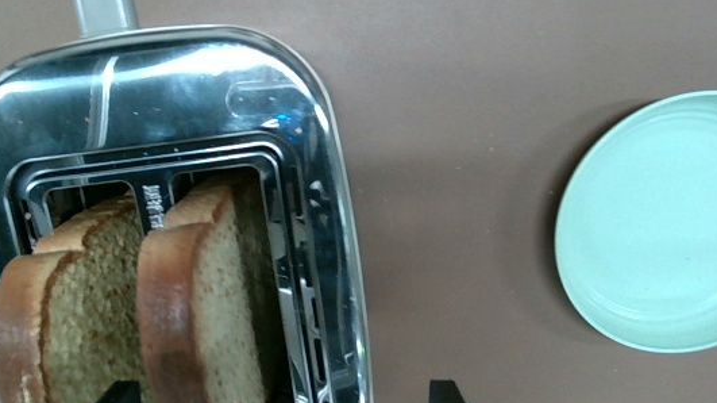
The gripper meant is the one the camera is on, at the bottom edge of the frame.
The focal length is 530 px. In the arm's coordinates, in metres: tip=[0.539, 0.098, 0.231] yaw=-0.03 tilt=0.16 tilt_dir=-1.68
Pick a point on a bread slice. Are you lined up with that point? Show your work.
Bread slice: at (208, 299)
Spot straight below the gripper: (296, 307)
Offset right in the picture ≈ -0.029 m
Offset up in the picture ≈ 0.020 m
Picture right, in the arm's axes = (cos(yaw), sin(yaw)) = (cos(-0.03), sin(-0.03)) = (1.000, -0.030)
Picture up, in the arm's axes = (-sin(yaw), cos(yaw)) = (0.030, 1.000)
Move = offset right × picture right + offset up × picture up = -0.029 × (1.000, -0.030) + 0.020 × (0.030, 1.000) = (-0.028, 0.021) m
Target = tip + move = (0.539, 0.098) + (-0.028, 0.021) = (0.511, 0.119) m
Length of the move = √((-0.028)² + 0.021²) = 0.035 m
Lined up (within 0.02 m)? 0.035 ≥ 0.02, so no
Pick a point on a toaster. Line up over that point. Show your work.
Toaster: at (133, 110)
Spot straight below the gripper: (296, 307)
Offset right in the picture ≈ -0.060 m
Offset up in the picture ≈ 0.085 m
Picture right, in the arm's axes = (cos(yaw), sin(yaw)) = (cos(-0.03), sin(-0.03)) = (1.000, -0.030)
Picture up, in the arm's axes = (-sin(yaw), cos(yaw)) = (0.030, 1.000)
Move = offset right × picture right + offset up × picture up = -0.060 × (1.000, -0.030) + 0.085 × (0.030, 1.000) = (-0.057, 0.087) m
Target = tip + move = (0.539, 0.098) + (-0.057, 0.087) = (0.482, 0.185) m
Length of the move = √((-0.057)² + 0.087²) = 0.104 m
Lined up to begin with (within 0.02 m)? 0.104 ≥ 0.02, so no
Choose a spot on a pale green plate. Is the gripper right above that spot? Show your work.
Pale green plate: at (652, 214)
Spot straight below the gripper: (296, 307)
Offset right in the picture ≈ 0.261 m
Offset up in the picture ≈ -0.015 m (as if seen from straight overhead; perspective puts the point's pixel above the landing spot)
Picture right, in the arm's axes = (cos(yaw), sin(yaw)) = (cos(-0.03), sin(-0.03)) = (1.000, -0.030)
Picture up, in the arm's axes = (-sin(yaw), cos(yaw)) = (0.030, 1.000)
Move = offset right × picture right + offset up × picture up = 0.261 × (1.000, -0.030) + (-0.015) × (0.030, 1.000) = (0.261, -0.023) m
Target = tip + move = (0.539, 0.098) + (0.261, -0.023) = (0.800, 0.075) m
Length of the move = √(0.261² + (-0.023)²) = 0.262 m
Lined up (within 0.02 m)? 0.262 ≥ 0.02, so no
